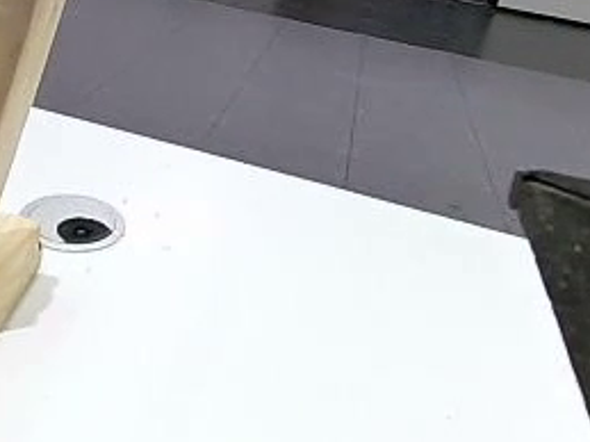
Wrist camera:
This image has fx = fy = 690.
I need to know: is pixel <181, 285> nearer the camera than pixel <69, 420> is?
no
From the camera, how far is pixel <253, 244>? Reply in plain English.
The camera is separated from pixel <253, 244> by 15.4 inches.
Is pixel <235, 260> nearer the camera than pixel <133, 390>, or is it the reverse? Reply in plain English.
Pixel <235, 260> and pixel <133, 390> differ in depth, and the closer of them is pixel <133, 390>.
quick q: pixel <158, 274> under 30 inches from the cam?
yes
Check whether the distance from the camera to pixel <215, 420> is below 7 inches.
no
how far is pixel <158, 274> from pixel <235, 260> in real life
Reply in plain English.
In the real scene, pixel <235, 260> and pixel <158, 274> are separated by 1.8 inches, point to point.
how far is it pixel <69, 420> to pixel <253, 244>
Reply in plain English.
As the crow flies, pixel <69, 420> to pixel <253, 244> is 6.3 inches.
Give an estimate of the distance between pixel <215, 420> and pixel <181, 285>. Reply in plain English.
Going straight from pixel <215, 420> to pixel <181, 285> covers 3.3 inches.
